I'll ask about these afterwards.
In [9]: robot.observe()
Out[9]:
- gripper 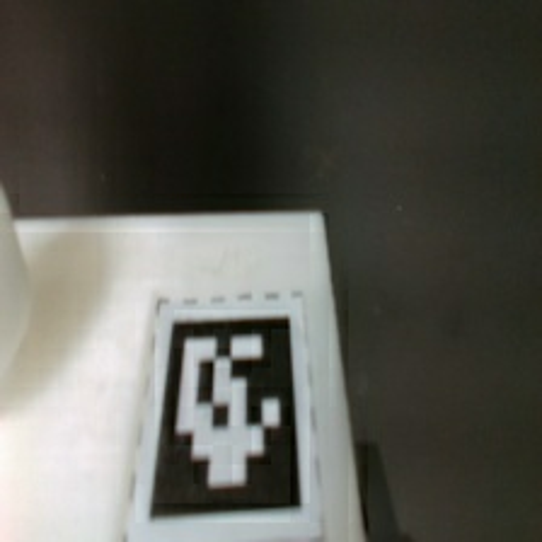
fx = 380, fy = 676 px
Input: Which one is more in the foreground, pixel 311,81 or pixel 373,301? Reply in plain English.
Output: Should be pixel 311,81.
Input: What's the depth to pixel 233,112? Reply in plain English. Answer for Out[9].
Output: 12.0 cm.
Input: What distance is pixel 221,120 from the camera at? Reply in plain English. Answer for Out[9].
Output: Somewhere near 12.1 cm.
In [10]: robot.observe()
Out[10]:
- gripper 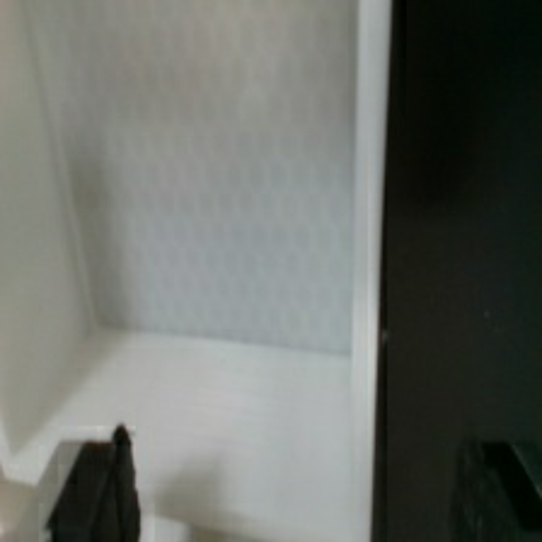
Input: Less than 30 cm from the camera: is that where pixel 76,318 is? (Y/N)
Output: Y
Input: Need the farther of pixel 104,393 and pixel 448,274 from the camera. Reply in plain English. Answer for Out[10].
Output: Pixel 104,393 is more distant.
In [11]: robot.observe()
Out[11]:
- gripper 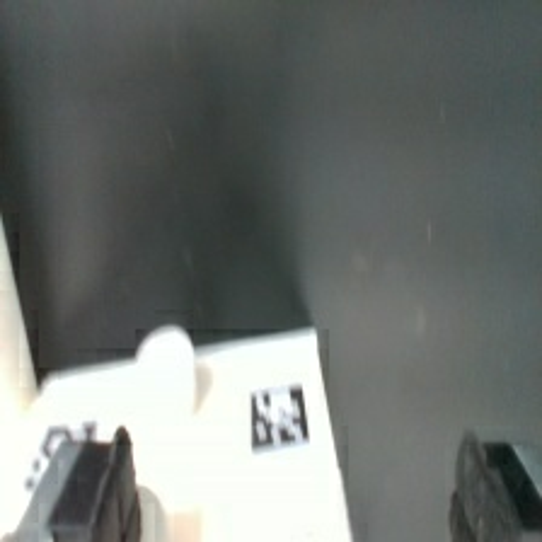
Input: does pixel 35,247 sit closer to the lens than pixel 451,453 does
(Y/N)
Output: Y
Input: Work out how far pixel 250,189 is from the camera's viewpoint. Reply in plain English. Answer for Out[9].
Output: Around 13.0 cm.
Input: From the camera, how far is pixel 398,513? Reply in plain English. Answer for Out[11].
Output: I'd estimate 19.4 cm.
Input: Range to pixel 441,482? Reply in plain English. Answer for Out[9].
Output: 18.9 cm from the camera.
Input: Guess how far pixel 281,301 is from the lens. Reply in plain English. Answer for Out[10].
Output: Looks like 12.5 cm.
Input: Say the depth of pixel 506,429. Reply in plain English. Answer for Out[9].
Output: Pixel 506,429 sits about 17.4 cm away.
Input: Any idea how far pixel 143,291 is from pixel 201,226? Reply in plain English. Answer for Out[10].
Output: The distance is about 2.9 cm.
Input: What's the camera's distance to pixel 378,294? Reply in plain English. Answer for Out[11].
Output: Maybe 16.3 cm.
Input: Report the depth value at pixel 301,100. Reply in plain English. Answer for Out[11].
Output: Roughly 14.1 cm.
